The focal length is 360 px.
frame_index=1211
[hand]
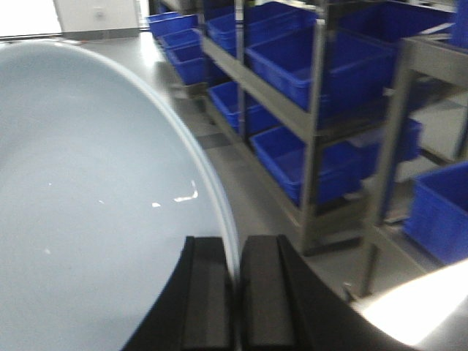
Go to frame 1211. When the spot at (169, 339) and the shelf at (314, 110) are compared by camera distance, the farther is the shelf at (314, 110).
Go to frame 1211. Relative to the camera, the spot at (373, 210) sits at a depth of 104 cm.
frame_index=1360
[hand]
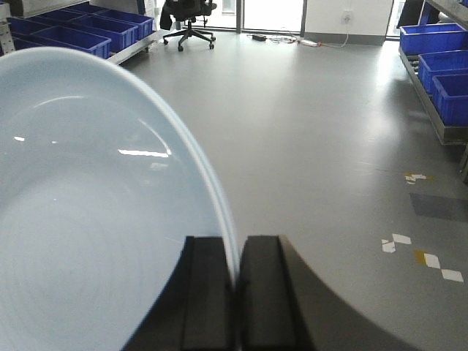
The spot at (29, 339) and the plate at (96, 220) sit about 6 cm from each other.
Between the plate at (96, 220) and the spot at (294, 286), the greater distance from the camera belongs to the plate at (96, 220).
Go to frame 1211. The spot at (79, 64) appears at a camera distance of 14 cm.
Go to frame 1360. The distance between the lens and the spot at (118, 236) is 17 cm.
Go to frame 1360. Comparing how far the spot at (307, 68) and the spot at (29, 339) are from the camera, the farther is the spot at (307, 68).
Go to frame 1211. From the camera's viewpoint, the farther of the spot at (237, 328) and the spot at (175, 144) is the spot at (175, 144).
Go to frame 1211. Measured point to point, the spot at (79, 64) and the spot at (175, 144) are 5 cm apart.
